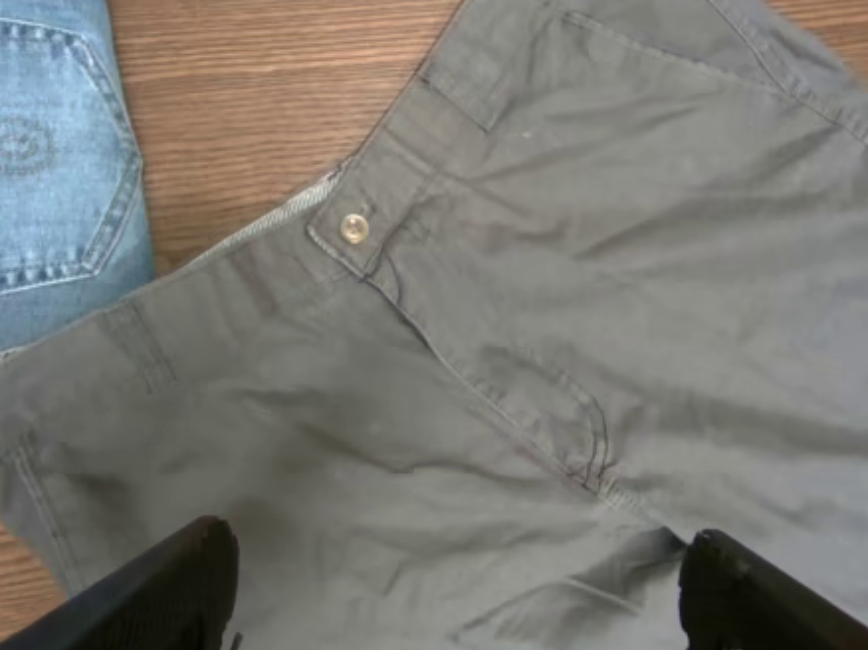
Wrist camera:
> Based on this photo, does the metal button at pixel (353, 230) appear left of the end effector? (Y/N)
Y.
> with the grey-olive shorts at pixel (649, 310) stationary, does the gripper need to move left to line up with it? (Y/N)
N.
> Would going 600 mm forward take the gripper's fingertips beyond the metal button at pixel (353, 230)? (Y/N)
Y.
